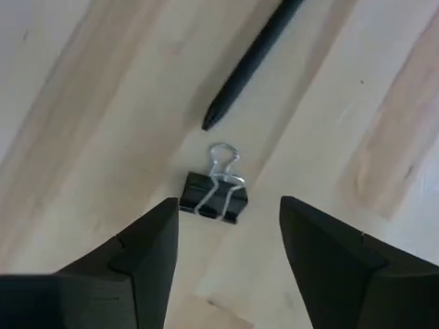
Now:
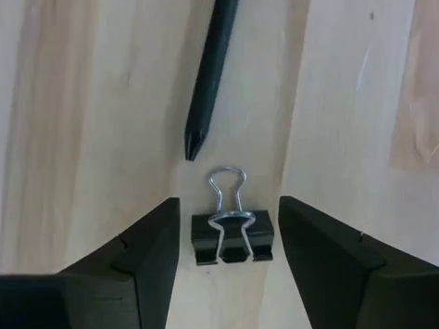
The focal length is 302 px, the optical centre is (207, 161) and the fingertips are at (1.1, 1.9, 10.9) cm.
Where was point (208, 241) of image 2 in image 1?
[198, 193]
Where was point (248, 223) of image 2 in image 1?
[236, 187]
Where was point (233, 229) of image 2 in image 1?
[223, 188]
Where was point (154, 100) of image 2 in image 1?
[193, 73]
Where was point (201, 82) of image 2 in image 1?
[235, 75]
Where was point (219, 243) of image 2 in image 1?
[206, 197]
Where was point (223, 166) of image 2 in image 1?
[225, 143]
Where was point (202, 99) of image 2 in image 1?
[230, 88]
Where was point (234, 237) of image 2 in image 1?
[219, 195]
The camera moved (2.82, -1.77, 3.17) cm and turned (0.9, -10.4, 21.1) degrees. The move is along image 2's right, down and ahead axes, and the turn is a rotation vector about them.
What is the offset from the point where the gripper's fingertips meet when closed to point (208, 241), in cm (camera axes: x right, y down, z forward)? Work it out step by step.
Match in image 1: (198, 193)
Lens distortion: small
Corrected for the turn = (198, 193) rotated by (-0.9, 10.4, -21.1) degrees = (265, 189)
Shift in x = 265 - 208 = 57 px
Pixels from centre = 265 - 207 = 58 px
Depth = (focal length * move right - pixels from centre * move ahead) / shift = (302 * 2.82 - 58 * 3.17) / 57 = (851.64 - 183.86) / 57 = 667.78 / 57 = 11.7 cm
Right of the camera = (x - centre x) * depth / focal length = (208 - 207) * 11.7 / 302 = 0.0 cm
Down from the camera = (y - centre y) * depth / focal length = (241 - 161) * 11.7 / 302 = 3.1 cm
Offset = (right, down, depth) - fingertips = (0.0, 3.1, 11.7) - (1.1, 1.9, 10.9) = (-1.1, 1.2, 0.8) cm
Between the fingers? maybe
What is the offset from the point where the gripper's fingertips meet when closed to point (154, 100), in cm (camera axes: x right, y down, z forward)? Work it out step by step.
Match in image 1: (193, 73)
Lens distortion: small
Corrected for the turn = (193, 73) rotated by (-0.9, 10.4, -21.1) degrees = (217, 79)
Shift in x = 217 - 154 = 63 px
Pixels from centre = 217 - 207 = 10 px
Depth = (focal length * move right - pixels from centre * move ahead) / shift = (302 * 2.82 - 10 * 3.17) / 63 = (851.64 - 31.7) / 63 = 819.94 / 63 = 13.0 cm
Right of the camera = (x - centre x) * depth / focal length = (154 - 207) * 13.0 / 302 = -2.3 cm
Down from the camera = (y - centre y) * depth / focal length = (100 - 161) * 13.0 / 302 = -2.6 cm
Offset = (right, down, depth) - fingertips = (-2.3, -2.6, 13.0) - (1.1, 1.9, 10.9) = (-3.4, -4.5, 2.1) cm
Between the fingers? no
